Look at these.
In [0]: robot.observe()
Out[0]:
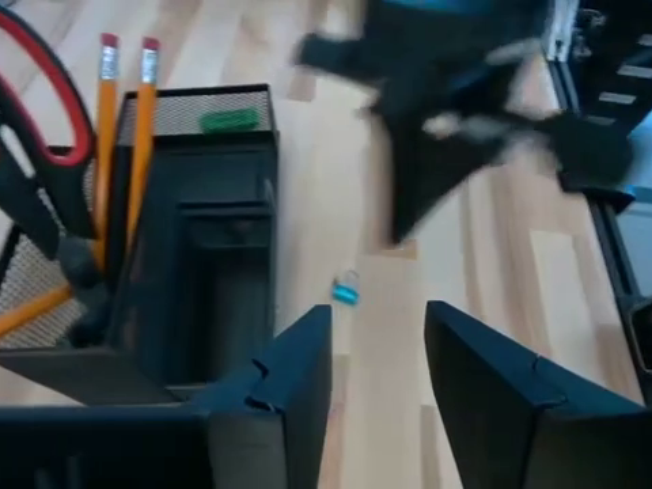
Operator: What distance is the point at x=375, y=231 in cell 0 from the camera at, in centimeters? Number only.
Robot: 32.3
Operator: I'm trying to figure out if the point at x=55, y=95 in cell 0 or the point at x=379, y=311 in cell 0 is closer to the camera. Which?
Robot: point at x=379, y=311 in cell 0
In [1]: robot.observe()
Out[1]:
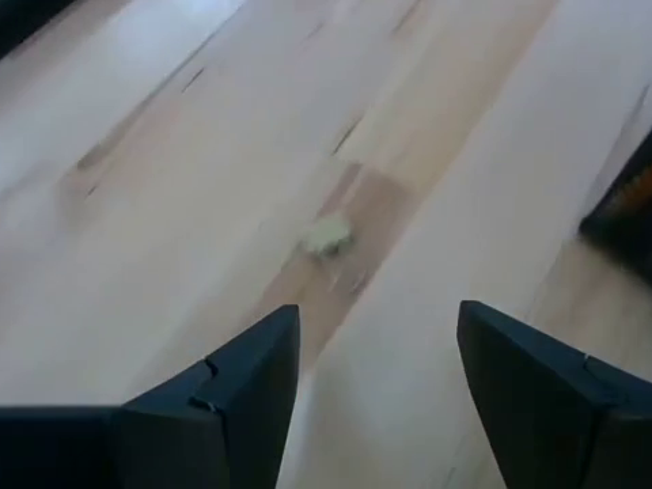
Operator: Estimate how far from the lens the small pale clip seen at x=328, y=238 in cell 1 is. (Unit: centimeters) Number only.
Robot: 14.4
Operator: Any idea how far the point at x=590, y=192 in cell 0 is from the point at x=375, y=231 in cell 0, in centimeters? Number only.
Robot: 18.5
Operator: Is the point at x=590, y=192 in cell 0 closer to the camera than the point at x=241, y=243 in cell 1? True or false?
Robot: False
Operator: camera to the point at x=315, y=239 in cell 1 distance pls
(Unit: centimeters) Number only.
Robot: 14.5
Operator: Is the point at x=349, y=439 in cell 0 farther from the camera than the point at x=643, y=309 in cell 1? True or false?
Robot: True
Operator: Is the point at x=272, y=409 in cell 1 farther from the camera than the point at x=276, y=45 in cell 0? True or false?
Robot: False
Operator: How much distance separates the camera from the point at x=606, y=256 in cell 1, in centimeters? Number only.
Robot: 12.5
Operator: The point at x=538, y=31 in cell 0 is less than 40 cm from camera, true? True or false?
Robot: True
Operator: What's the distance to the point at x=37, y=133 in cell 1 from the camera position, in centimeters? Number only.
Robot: 19.5
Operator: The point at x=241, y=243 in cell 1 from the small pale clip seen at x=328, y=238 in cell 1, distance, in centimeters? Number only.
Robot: 3.0
